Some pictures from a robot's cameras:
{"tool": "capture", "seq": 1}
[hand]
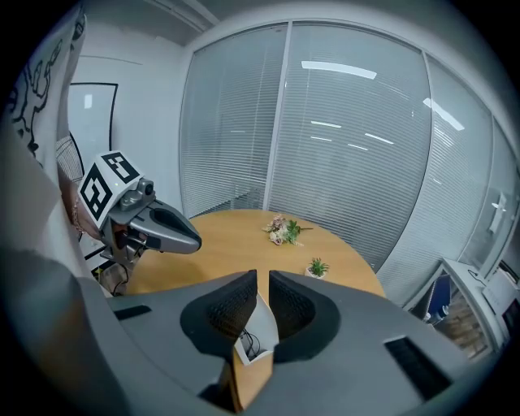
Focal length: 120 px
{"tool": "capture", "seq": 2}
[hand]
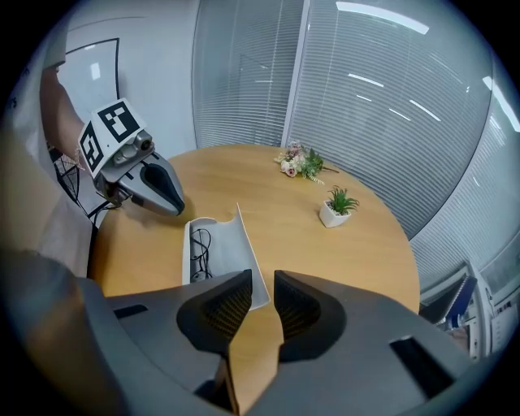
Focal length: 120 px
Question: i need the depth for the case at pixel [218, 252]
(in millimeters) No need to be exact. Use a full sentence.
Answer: The camera's distance to the case at pixel [218, 252] comes out to 196 millimeters.

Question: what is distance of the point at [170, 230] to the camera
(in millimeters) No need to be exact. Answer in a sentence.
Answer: In this image, the depth of the point at [170, 230] is roughly 214 millimeters.

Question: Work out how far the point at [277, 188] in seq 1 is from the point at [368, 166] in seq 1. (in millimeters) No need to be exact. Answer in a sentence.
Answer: Between the point at [277, 188] in seq 1 and the point at [368, 166] in seq 1, the distance is 648 millimeters.

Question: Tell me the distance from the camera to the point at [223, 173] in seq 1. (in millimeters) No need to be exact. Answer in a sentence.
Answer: The distance from the camera to the point at [223, 173] in seq 1 is 1060 millimeters.

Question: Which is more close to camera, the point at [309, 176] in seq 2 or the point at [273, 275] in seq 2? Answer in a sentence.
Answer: Comparing the point at [309, 176] in seq 2 with the point at [273, 275] in seq 2, the nearer to the camera is the point at [273, 275] in seq 2.

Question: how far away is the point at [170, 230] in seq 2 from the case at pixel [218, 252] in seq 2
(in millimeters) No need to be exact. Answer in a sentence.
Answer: The 3D distance between the case at pixel [218, 252] in seq 2 and the point at [170, 230] in seq 2 comes to 116 millimeters.

